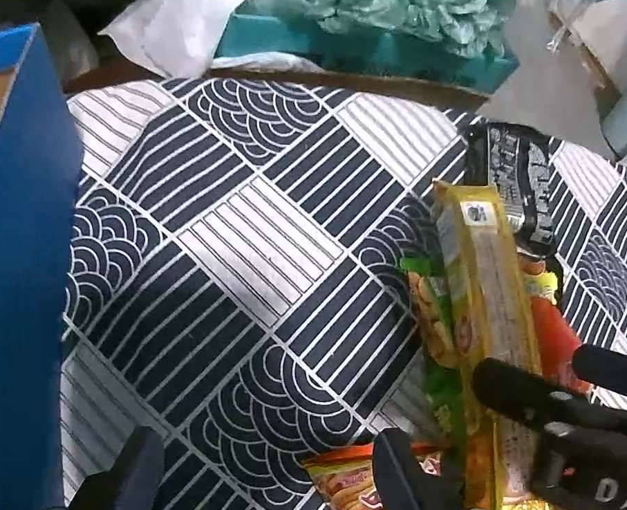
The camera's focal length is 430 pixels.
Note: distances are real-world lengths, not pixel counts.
the point at (x=524, y=345) distance from the point at (x=52, y=196) ... 242 mm.
camera depth of the point at (x=88, y=495) ... 70 mm.
more remote of the point at (x=162, y=389) and the point at (x=443, y=92) ... The point at (x=443, y=92).
